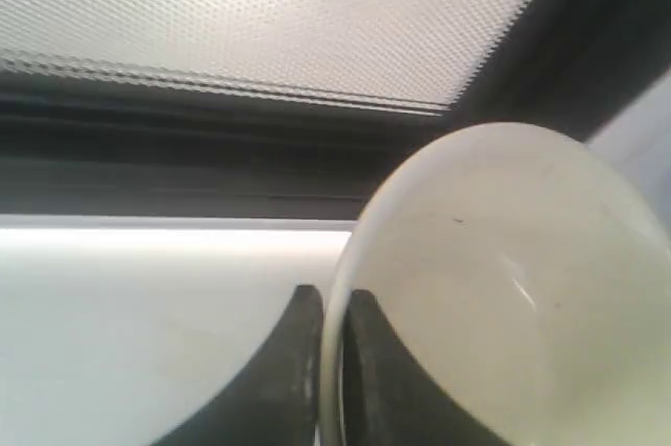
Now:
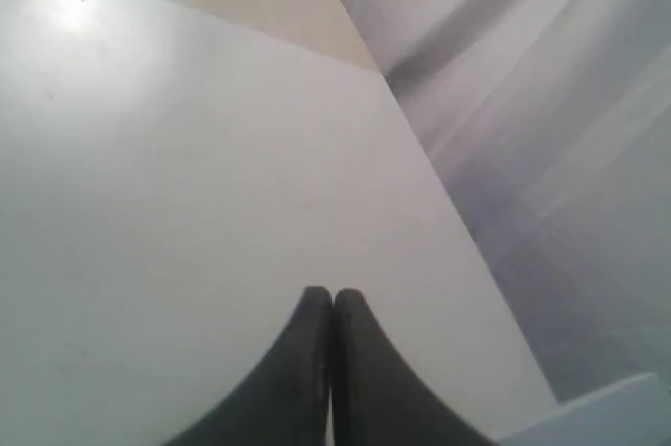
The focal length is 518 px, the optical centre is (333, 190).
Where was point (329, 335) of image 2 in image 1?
on the gripper
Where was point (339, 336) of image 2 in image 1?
on the gripper
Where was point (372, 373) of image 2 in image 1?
on the gripper
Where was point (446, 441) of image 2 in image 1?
on the gripper
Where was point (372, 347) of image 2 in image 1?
on the gripper
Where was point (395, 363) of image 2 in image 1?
on the gripper
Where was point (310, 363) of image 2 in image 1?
on the gripper
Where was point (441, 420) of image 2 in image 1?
on the gripper
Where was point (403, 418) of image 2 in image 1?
on the gripper
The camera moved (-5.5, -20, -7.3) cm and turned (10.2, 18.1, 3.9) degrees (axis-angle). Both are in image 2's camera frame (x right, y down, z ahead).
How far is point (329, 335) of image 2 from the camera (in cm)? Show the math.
Match in image 1: it moves with the camera, so can't triangulate
Depth ≈ 9.8 cm
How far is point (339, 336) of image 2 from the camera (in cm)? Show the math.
Match in image 1: it moves with the camera, so can't triangulate
Depth ≈ 9.7 cm
